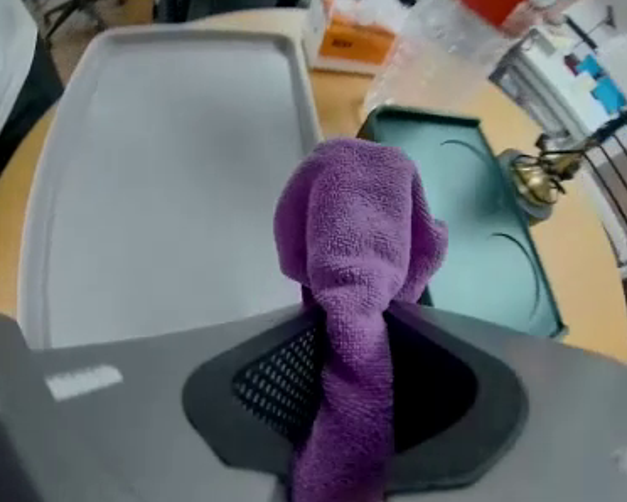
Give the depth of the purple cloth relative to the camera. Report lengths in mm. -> It's about 98 mm away.
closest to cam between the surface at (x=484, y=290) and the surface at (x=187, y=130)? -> Looks like the surface at (x=484, y=290).
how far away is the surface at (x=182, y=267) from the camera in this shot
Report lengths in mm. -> Roughly 197 mm from the viewpoint.
